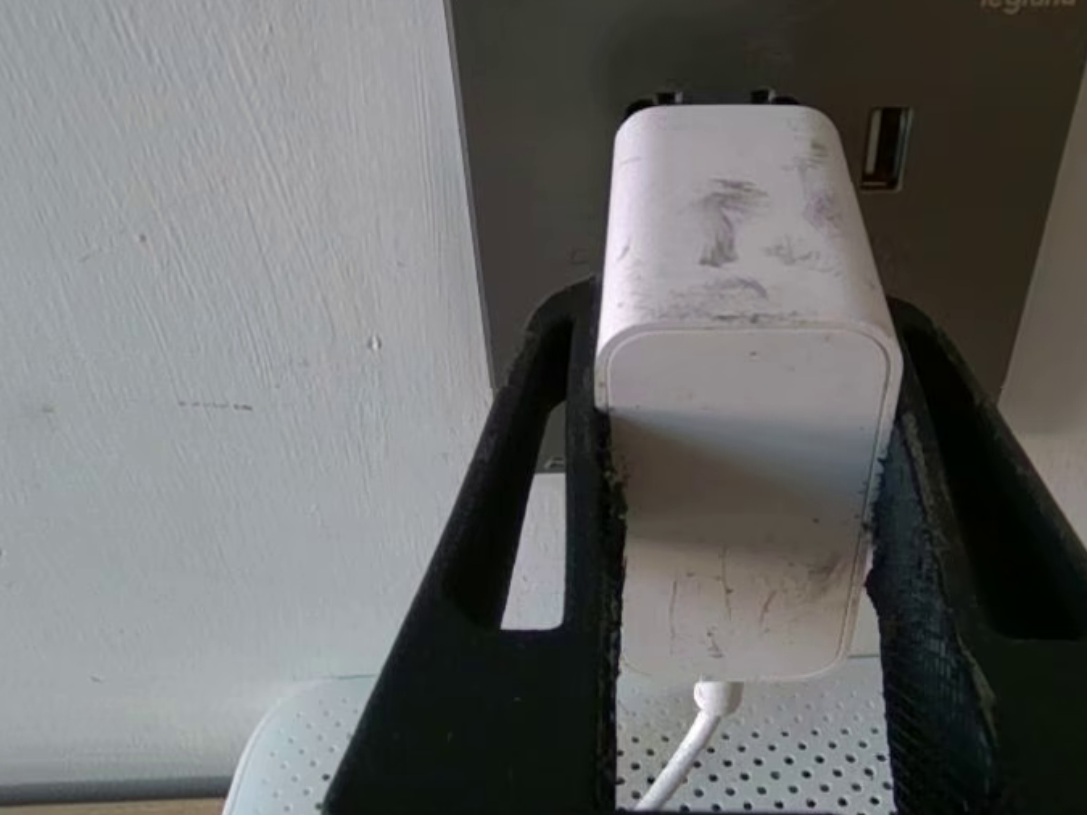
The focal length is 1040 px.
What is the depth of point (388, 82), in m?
0.161
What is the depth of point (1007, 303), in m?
0.174
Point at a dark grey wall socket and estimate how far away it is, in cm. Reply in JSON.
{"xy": [923, 37], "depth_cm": 14.9}
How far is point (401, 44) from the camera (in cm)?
15.8
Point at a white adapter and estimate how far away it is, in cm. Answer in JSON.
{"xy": [751, 368], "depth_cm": 10.4}
